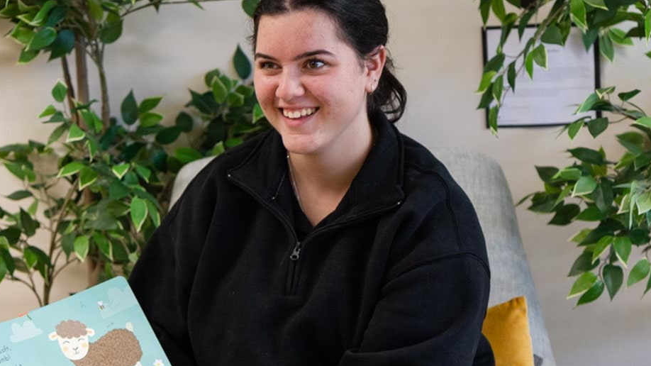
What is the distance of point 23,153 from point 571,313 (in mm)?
1433

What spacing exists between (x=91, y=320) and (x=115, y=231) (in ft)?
2.15

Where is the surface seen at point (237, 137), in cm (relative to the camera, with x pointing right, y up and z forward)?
(-21, 11, 222)

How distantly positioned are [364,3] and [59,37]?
91cm

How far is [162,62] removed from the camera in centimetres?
228

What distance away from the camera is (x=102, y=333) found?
1453 millimetres

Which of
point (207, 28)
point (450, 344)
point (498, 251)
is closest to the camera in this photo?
point (450, 344)

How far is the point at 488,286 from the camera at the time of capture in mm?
1454

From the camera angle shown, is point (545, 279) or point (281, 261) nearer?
point (281, 261)

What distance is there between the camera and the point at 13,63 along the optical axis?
2.25 m

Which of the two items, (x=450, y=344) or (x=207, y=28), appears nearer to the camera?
(x=450, y=344)

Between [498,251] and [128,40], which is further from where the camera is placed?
[128,40]

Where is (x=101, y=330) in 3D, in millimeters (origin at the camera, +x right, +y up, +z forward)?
(-360, -237, 1455)

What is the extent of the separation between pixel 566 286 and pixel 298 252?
3.56 ft

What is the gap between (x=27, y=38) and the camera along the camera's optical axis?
204 cm

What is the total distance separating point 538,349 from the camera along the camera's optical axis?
1.86 meters

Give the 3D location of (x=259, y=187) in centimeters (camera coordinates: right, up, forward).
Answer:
(-11, -1, 156)

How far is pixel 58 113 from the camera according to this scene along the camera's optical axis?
206 cm

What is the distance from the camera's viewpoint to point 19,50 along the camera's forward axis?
2.24 meters

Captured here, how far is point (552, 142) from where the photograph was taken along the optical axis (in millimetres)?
2267

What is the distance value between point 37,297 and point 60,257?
4.6 inches

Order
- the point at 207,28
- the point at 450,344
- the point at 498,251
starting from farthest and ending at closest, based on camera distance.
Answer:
the point at 207,28
the point at 498,251
the point at 450,344

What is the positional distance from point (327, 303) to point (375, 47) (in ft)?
1.39
